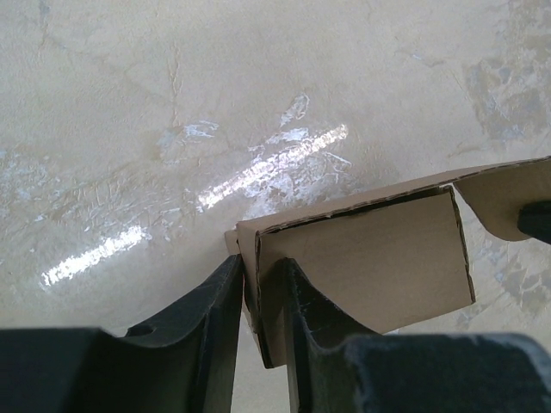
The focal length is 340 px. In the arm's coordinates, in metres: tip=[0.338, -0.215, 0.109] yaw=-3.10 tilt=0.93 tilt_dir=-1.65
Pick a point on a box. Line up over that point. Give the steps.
Box: pixel (383, 251)
Spot straight below the gripper: (262, 264)
Error right in the picture ≈ 0.057 m
Error up in the picture ≈ 0.006 m
Picture right, in the arm's axes = (cos(yaw), sin(yaw)) = (cos(-3.10), sin(-3.10)) = (-0.999, -0.042)
Picture up, in the arm's axes = (-sin(yaw), cos(yaw)) = (0.042, -0.999)
Move = error right × picture right + error up × picture up = 0.057 × (-0.999, -0.042) + 0.006 × (0.042, -0.999) = (-0.057, -0.008) m
Target = tip + move = (0.338, -0.215) + (-0.057, -0.008) = (0.281, -0.223) m
Distance to move = √((-0.057)² + (-0.008)²) = 0.058 m
Already lined up (within 0.02 m)? 0.058 ≥ 0.02, so no
